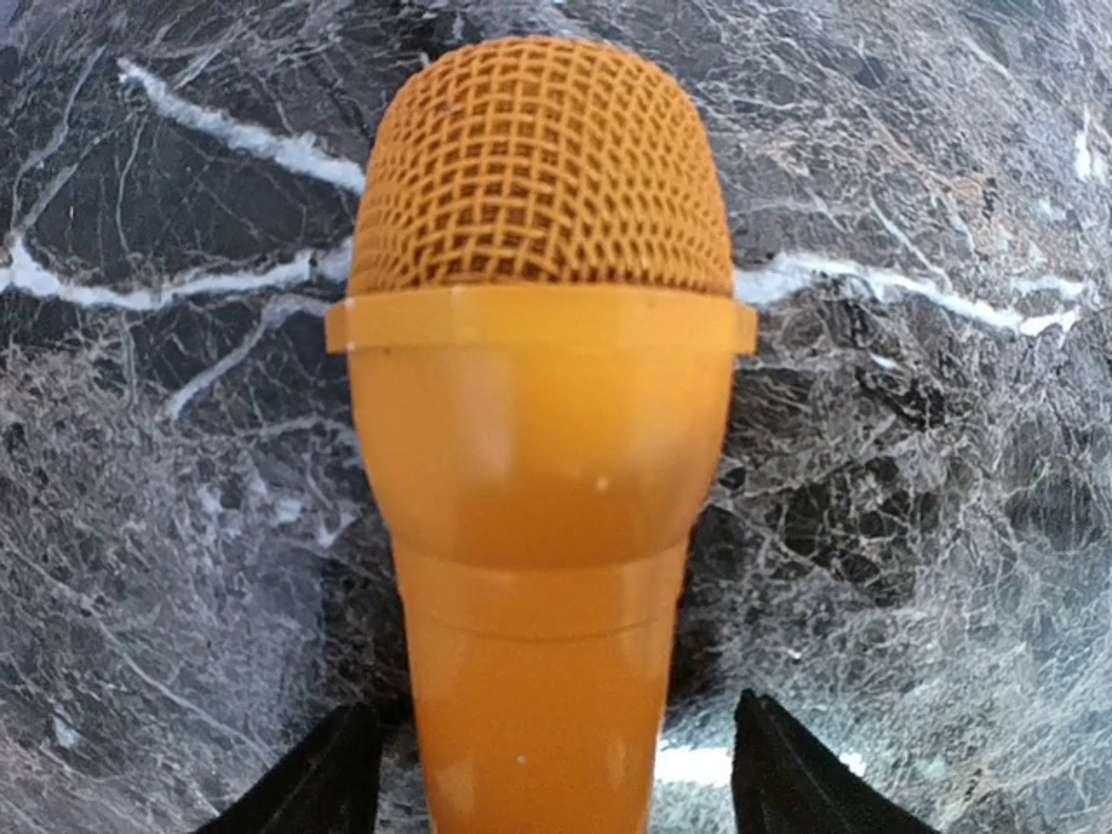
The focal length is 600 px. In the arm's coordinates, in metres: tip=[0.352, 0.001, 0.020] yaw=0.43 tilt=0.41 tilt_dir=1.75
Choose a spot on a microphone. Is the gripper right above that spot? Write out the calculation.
Microphone: pixel (539, 325)
Spot straight below the gripper: (555, 735)
Error right in the picture ≈ -0.006 m
Error up in the picture ≈ 0.063 m
Picture right, in the arm's axes = (cos(yaw), sin(yaw)) = (cos(0.43), sin(0.43)) = (0.909, 0.417)
Picture up, in the arm's axes = (-sin(yaw), cos(yaw)) = (-0.417, 0.909)
Move = error right · picture right + error up · picture up = -0.006 · (0.909, 0.417) + 0.063 · (-0.417, 0.909) = (-0.032, 0.055) m
Target = tip + move = (0.352, 0.001) + (-0.032, 0.055) = (0.320, 0.056) m
Length of the move = √((-0.032)² + 0.055²) = 0.064 m
Lined up (within 0.02 m)? 0.064 ≥ 0.02, so no
